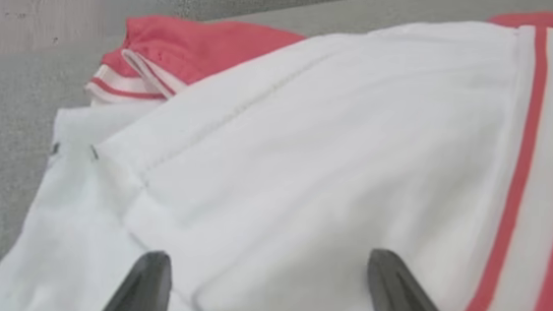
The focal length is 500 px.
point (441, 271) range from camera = 10.5 cm
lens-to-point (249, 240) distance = 11.2 cm
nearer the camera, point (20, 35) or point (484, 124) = point (484, 124)
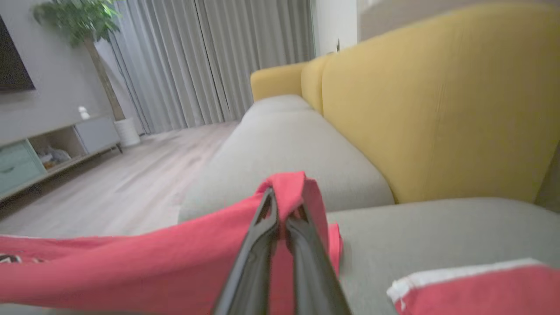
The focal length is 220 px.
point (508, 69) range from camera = 35.4 cm
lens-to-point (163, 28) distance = 295.5 cm
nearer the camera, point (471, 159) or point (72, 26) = point (471, 159)
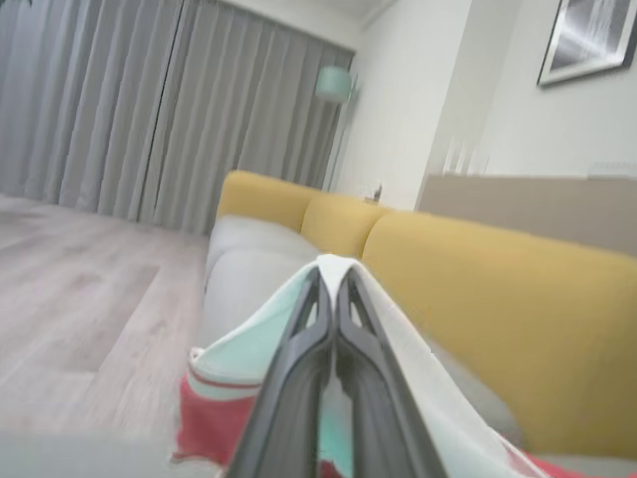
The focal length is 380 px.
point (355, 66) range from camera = 353.8 cm
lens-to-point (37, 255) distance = 184.2 cm
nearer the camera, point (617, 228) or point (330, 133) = point (617, 228)
